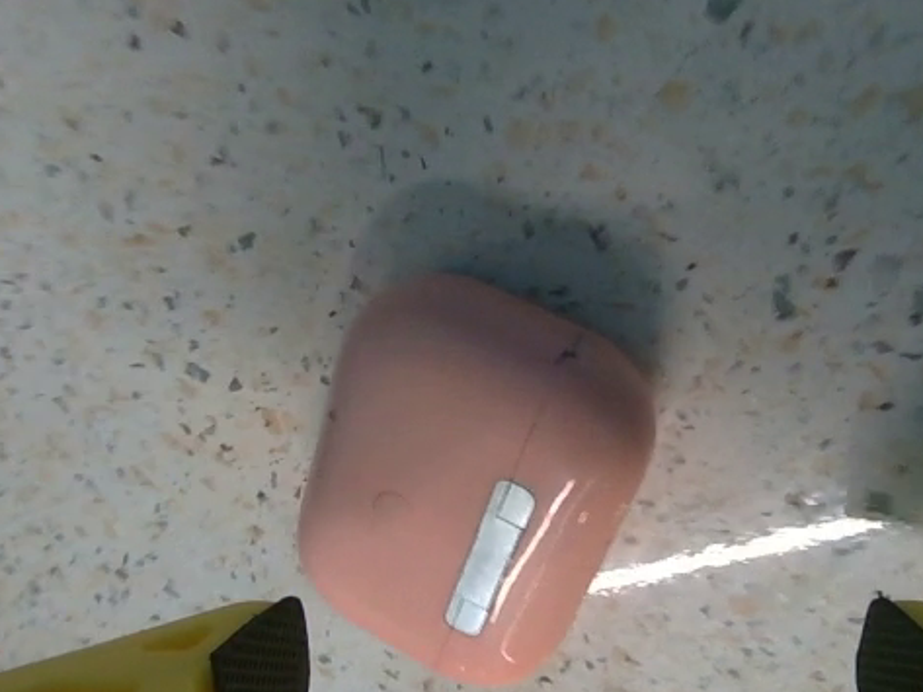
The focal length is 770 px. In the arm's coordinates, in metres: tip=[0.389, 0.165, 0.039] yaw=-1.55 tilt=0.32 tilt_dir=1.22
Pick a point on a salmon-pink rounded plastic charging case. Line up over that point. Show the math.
Salmon-pink rounded plastic charging case: pixel (473, 476)
Where the gripper would land: (606, 580)
Offset right in the picture ≈ -0.016 m
Offset up in the picture ≈ 0.017 m
Picture right, in the arm's axes = (cos(yaw), sin(yaw)) = (cos(-1.55), sin(-1.55)) = (0.021, -1.000)
Picture up, in the arm's axes = (-sin(yaw), cos(yaw)) = (1.000, 0.021)
Move = offset right * picture right + offset up * picture up = -0.016 * (0.021, -1.000) + 0.017 * (1.000, 0.021) = (0.017, 0.016) m
New position = tip + move = (0.389, 0.165) + (0.017, 0.016) = (0.406, 0.181) m
Length of the move = sqrt(0.017^2 + 0.016^2) = 0.023 m
Lined up to begin with (within 0.02 m)? 0.023 >= 0.02, so no
